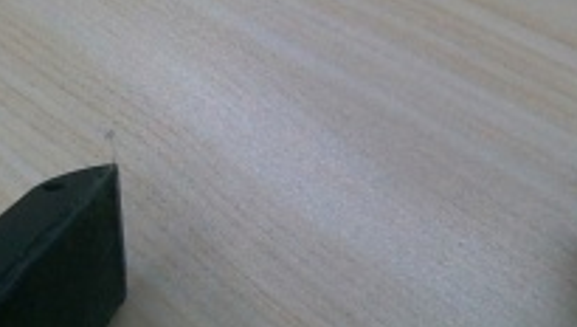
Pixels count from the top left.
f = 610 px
Checking: how far is the spot at pixel 184,207 from my camera right now? Report lengths in centimeters.
11.0 cm

What's the distance from my viewpoint to the spot at pixel 7,156? Report lengths in centimeters.
11.6 cm

Is the camera more than 5 cm away from the spot at pixel 246,40?
Yes

distance from camera to the spot at pixel 130,255? Report lengths in centimeters.
10.7 cm

How far is the spot at pixel 477,29 located from the spot at pixel 184,207? Report lengths in centimeters.
7.0 cm

what is distance of the spot at pixel 446,224 to the camera
Report lengths in centimeters.
10.7 cm

At what distance from the camera does the spot at pixel 477,29 appear? Report lengths in centimeters.
12.6 cm

please estimate depth for the spot at pixel 122,88
Report lengths in centimeters.
12.2 cm

